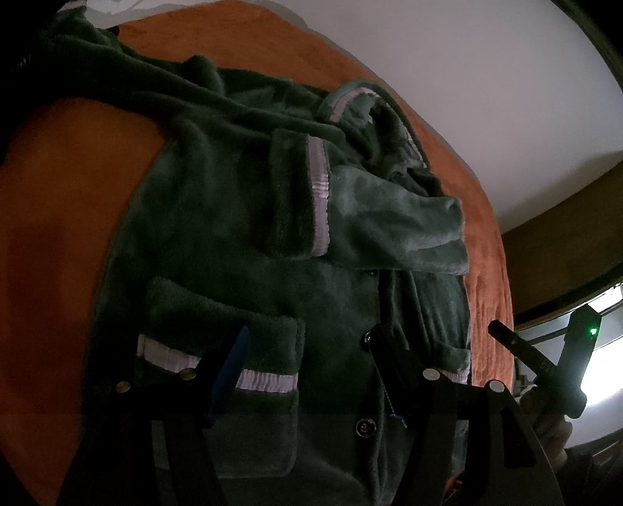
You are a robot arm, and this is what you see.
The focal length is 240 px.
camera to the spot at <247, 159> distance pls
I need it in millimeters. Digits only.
239
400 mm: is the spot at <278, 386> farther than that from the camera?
No
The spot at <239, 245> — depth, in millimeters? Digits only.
202
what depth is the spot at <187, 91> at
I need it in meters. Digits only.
0.203
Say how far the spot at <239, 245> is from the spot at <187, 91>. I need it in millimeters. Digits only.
205
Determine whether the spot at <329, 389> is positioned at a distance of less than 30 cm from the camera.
Yes
